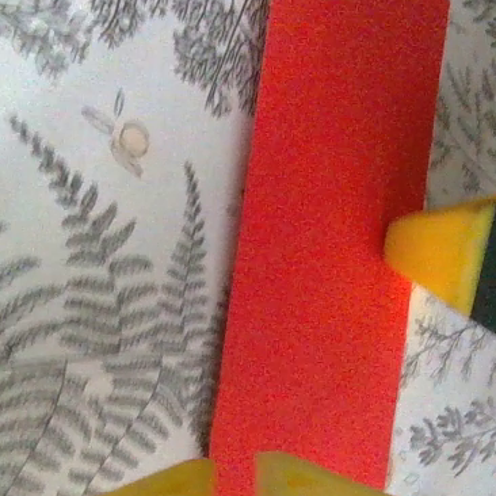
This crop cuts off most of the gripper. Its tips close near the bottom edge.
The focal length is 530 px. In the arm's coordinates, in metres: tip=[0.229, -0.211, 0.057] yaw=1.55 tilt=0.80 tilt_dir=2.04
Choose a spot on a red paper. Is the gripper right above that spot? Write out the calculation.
Red paper: pixel (355, 34)
Going straight down, the gripper lands at: (112, 418)
Error right in the picture: about 0.088 m
Error up in the picture: about 0.106 m
Picture right, in the arm's axes = (cos(yaw), sin(yaw)) = (cos(1.55), sin(1.55)) = (0.021, 1.000)
Picture up, in the arm's axes = (-sin(yaw), cos(yaw)) = (-1.000, 0.021)
Move = error right * picture right + error up * picture up = 0.088 * (0.021, 1.000) + 0.106 * (-1.000, 0.021) = (-0.104, 0.090) m
Goal = tip + move = (0.229, -0.211) + (-0.104, 0.090) = (0.125, -0.121) m
Length of the move = sqrt((-0.104)^2 + 0.090^2) = 0.138 m
Lined up (within 0.02 m)? 0.138 >= 0.02, so no
